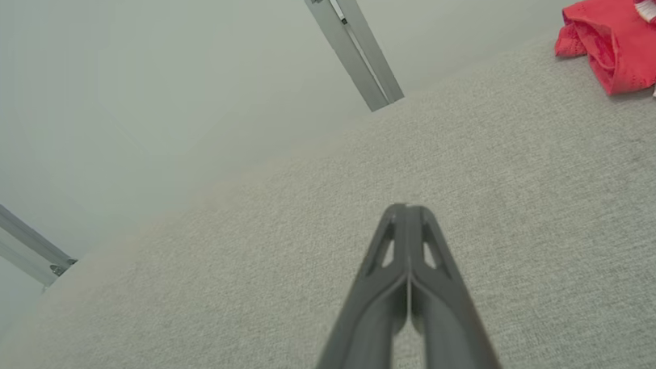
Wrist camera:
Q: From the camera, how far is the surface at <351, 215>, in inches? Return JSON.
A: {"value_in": 12.5}
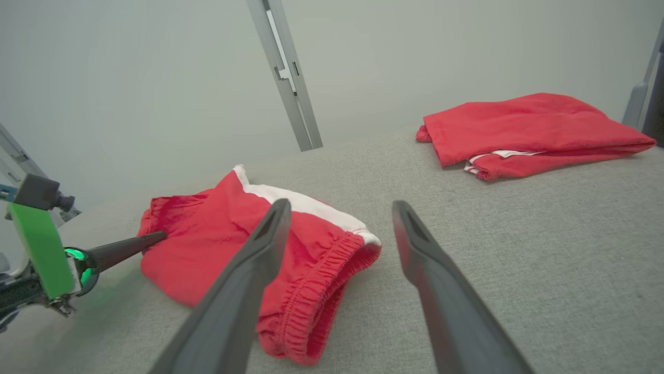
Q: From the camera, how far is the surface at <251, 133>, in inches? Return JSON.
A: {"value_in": 31.7}
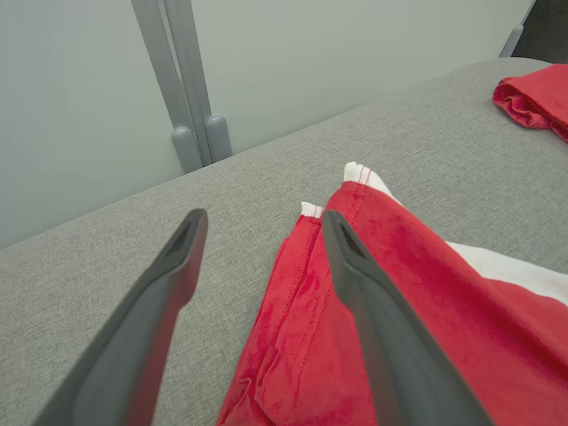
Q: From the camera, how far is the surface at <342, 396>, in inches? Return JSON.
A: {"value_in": 5.6}
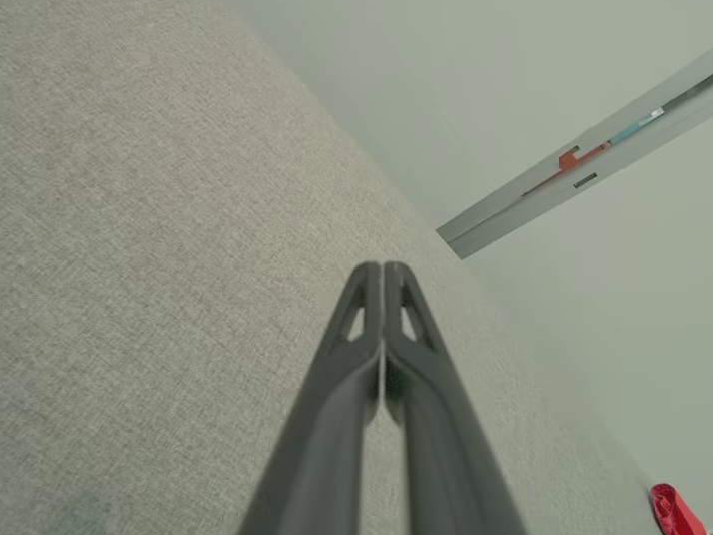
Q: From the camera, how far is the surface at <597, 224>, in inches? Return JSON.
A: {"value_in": 29.9}
